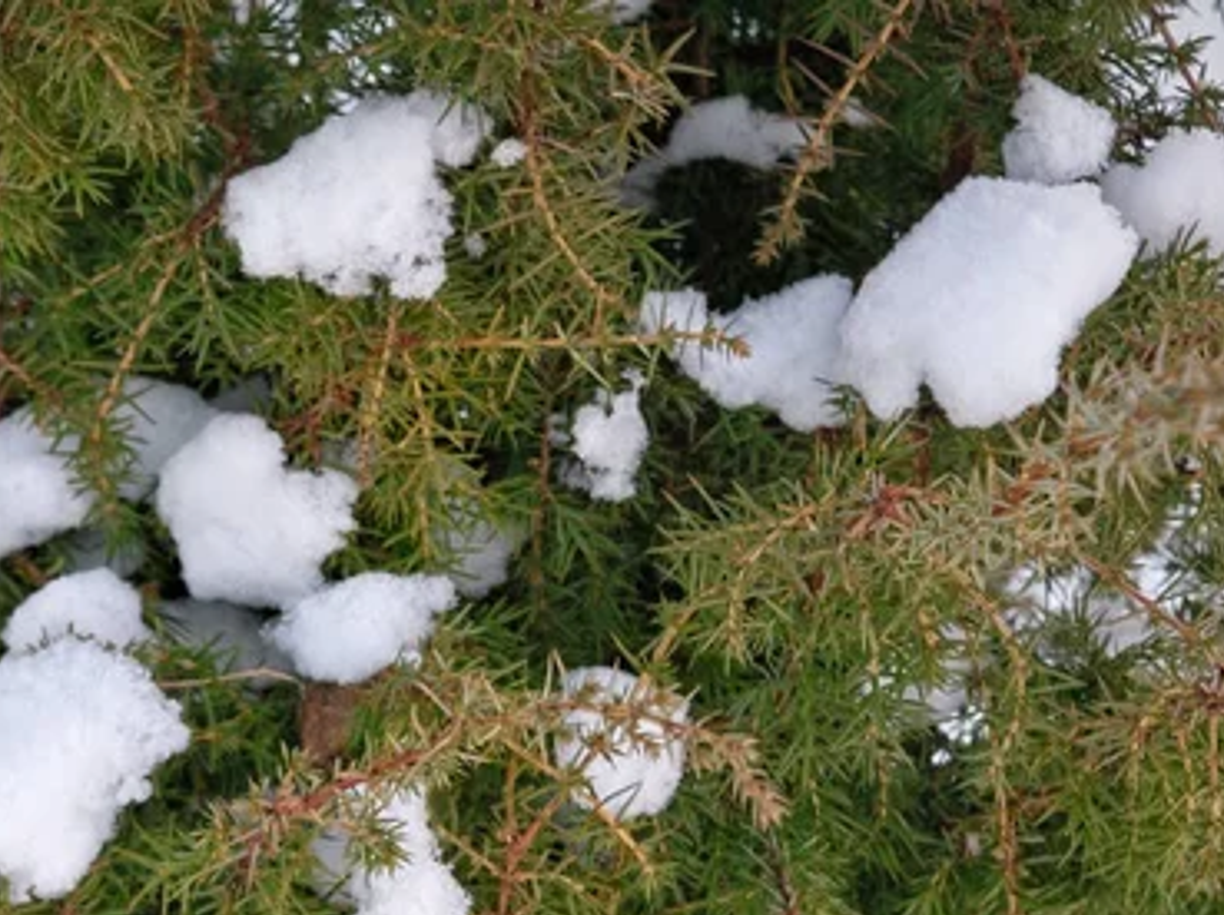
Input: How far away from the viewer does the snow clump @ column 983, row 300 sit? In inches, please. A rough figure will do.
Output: about 30 in
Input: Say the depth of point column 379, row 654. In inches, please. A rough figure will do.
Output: about 32 in
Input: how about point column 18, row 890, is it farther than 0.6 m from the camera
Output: yes
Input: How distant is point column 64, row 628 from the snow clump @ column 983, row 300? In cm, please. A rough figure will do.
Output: about 32 cm
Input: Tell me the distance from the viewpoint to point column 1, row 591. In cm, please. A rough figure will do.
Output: about 88 cm
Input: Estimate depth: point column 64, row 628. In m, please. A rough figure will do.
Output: about 0.85 m
